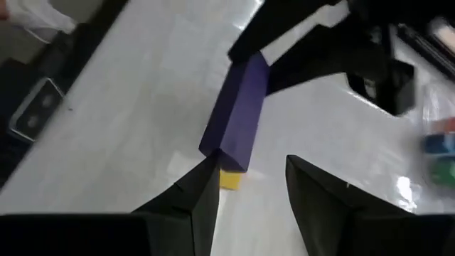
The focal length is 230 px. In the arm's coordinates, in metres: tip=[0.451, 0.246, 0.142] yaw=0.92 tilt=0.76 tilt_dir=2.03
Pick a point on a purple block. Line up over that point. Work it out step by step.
Purple block: pixel (238, 116)
Going straight down, the gripper lands at: (240, 171)
Gap right in the image ≈ -0.003 m
Gap up in the image ≈ 0.027 m
Image right, in the arm's axes = (cos(yaw), sin(yaw)) = (cos(0.92), sin(0.92)) = (0.606, 0.796)
Image up, in the arm's axes = (-sin(yaw), cos(yaw)) = (-0.796, 0.606)
Move = gap right * image right + gap up * image up = -0.003 * (0.606, 0.796) + 0.027 * (-0.796, 0.606) = (-0.023, 0.014) m
Target = tip + move = (0.451, 0.246) + (-0.023, 0.014) = (0.428, 0.260) m
Length of the move = sqrt((-0.023)^2 + 0.014^2) = 0.027 m
Lined up before moving (within 0.02 m)? 0.027 >= 0.02, so no
